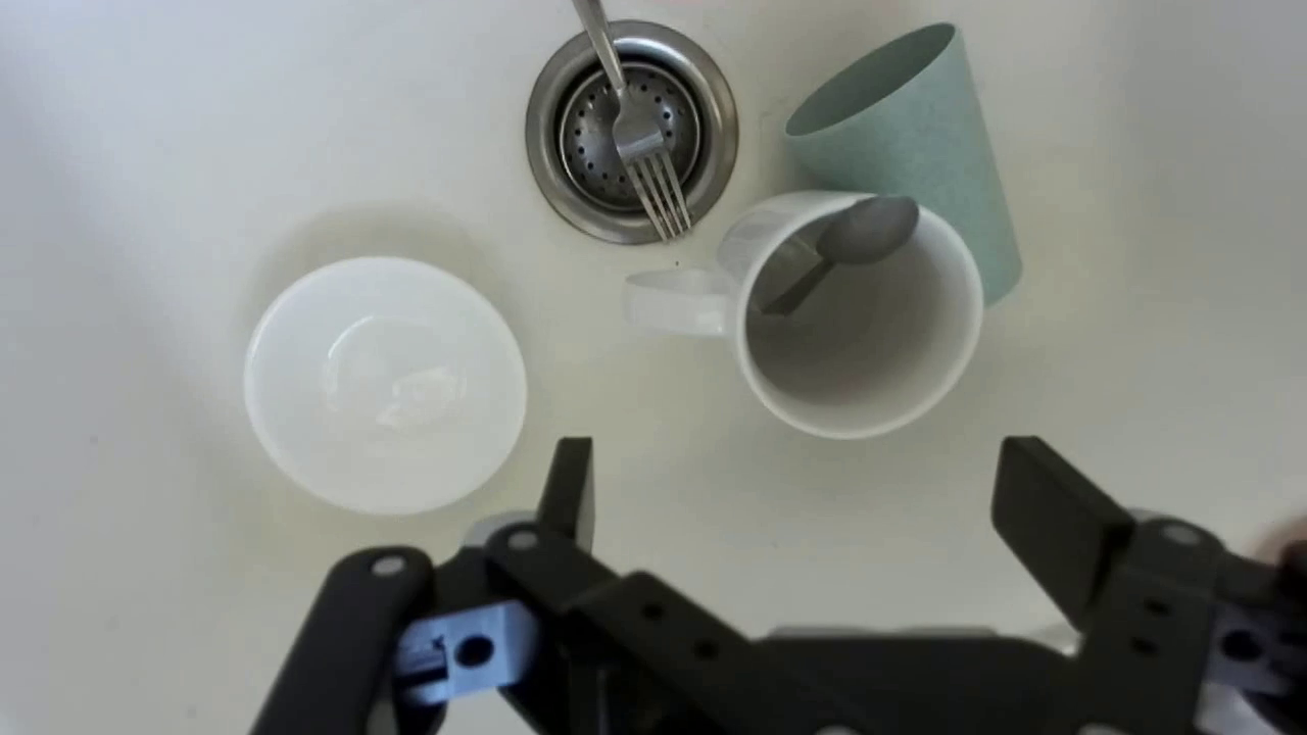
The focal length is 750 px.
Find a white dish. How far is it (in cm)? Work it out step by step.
Location: (386, 387)
Endpoints: (243, 386), (527, 386)
Apparent size = 527 − 243 = 284 px
Actual size ≈ 14.5 cm
Depth = focal length × actual size ÷ apparent size = 750 × 14.5 ÷ 284 = 38.3 cm
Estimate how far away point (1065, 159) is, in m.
0.446
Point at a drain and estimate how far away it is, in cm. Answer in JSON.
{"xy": [718, 134], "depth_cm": 42.1}
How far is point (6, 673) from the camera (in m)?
0.254
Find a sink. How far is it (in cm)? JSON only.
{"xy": [730, 531], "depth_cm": 47.5}
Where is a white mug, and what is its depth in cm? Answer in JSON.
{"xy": [869, 353], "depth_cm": 36.7}
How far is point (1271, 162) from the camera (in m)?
0.402
